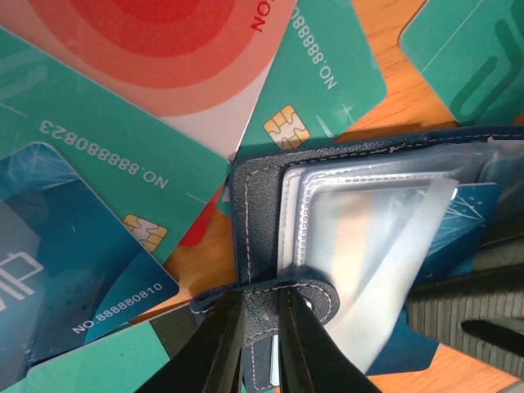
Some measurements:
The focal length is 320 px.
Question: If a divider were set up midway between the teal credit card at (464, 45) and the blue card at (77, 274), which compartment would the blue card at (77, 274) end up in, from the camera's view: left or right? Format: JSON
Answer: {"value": "left"}

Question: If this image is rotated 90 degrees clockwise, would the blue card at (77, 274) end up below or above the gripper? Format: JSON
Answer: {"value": "above"}

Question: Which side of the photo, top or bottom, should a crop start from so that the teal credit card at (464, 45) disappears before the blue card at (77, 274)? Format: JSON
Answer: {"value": "top"}

